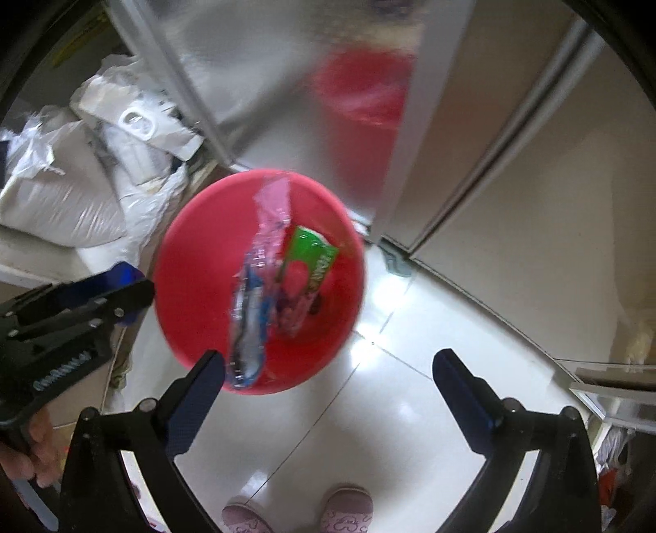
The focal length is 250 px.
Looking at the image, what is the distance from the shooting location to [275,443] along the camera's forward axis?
404 mm

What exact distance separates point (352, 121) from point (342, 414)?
44.1 cm

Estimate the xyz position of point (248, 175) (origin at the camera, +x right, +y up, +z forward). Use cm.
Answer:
(-7.9, 10.2, 21.9)

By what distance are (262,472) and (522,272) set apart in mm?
565

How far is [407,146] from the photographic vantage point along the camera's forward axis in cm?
15.9

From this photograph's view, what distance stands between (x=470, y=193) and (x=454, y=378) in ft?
0.473

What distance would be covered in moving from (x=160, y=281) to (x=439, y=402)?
19.02 inches

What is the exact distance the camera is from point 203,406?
0.080m

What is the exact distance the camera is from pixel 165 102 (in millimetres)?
234

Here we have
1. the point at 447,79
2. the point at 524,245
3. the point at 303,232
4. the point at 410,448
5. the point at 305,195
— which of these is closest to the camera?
the point at 447,79

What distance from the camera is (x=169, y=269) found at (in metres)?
0.216

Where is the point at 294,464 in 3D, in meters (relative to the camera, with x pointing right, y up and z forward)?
(-0.071, -0.368, 0.395)

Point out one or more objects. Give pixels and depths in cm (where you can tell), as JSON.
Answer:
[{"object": "green packet", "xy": [313, 256], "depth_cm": 30.5}, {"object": "tiled floor", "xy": [389, 410], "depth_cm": 40.5}, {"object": "clear plastic wrapper", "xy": [256, 295]}]

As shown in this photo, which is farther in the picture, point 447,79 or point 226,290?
point 226,290

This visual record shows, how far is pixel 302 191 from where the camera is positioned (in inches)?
8.71

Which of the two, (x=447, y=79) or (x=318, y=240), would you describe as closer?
(x=447, y=79)

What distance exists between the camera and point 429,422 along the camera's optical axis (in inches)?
15.60

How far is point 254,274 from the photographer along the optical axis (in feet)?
0.690
